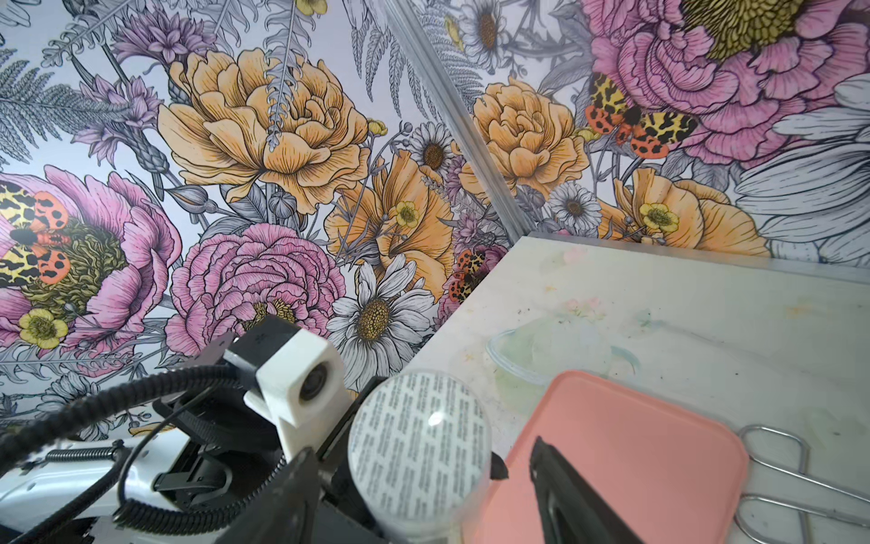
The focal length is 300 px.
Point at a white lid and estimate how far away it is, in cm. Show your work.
Location: (418, 448)
Edge pixels: (353, 478), (489, 425)
Apparent span = √((489 - 353)² + (478 - 425)²) = 146 px
Real span ≈ 4.7 cm
Depth = focal length × real span / apparent span = 300 × 4.7 / 146 = 9.7 cm
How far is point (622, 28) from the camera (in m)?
0.394
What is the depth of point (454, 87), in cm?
68.7
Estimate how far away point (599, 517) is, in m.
0.063
